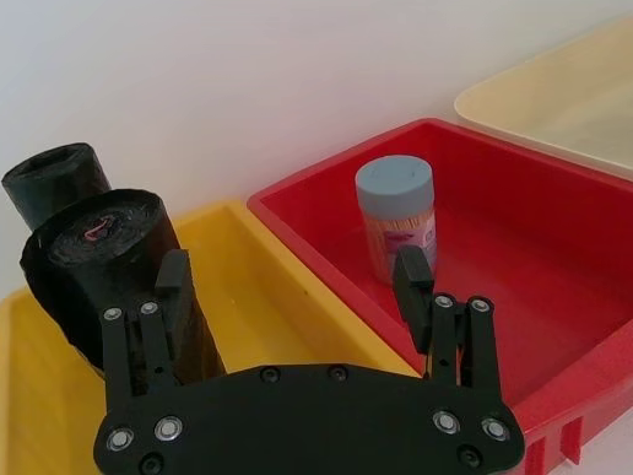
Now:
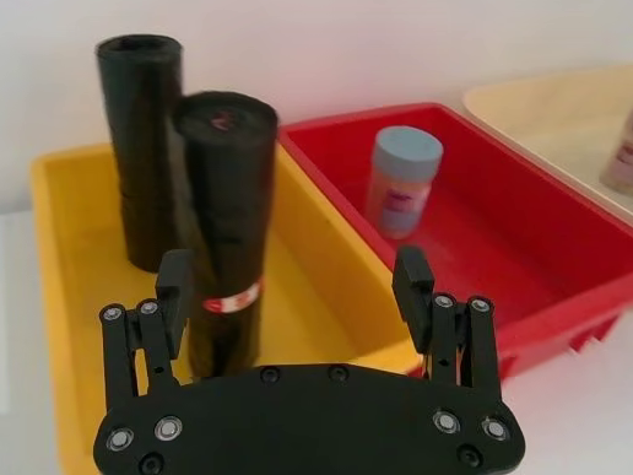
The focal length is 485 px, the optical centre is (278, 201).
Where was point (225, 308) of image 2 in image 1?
hidden
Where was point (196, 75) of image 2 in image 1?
[155, 167]
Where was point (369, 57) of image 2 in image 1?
[337, 93]
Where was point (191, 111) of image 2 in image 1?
[70, 225]
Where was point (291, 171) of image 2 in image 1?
[266, 244]
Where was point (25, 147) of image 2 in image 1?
[2, 288]
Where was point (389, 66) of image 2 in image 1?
[363, 96]
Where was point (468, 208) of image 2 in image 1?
[493, 224]
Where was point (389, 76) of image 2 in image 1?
[367, 106]
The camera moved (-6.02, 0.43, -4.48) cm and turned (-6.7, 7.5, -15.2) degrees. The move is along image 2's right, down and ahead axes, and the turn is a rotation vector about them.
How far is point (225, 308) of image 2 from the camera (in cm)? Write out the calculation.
Same point in image 1: hidden, so can't triangulate
Estimated depth ≈ 24.1 cm
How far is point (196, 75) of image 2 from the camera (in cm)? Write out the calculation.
Same point in image 1: (155, 167)
Lens distortion: small
Corrected for the turn = (155, 167) rotated by (6.7, -7.5, 15.2) degrees = (104, 65)
Disparity in x = 104 − 196 = -92 px
Pixels from centre = 104 − 278 = -174 px
Depth = (focal length × move right − pixels from centre × move ahead) / disparity = (485 × (-6.02) − (-174) × (-4.48)) / (-92) = (-2919.7 − 779.52) / (-92) = -3699.22 / (-92) = 40.2 cm
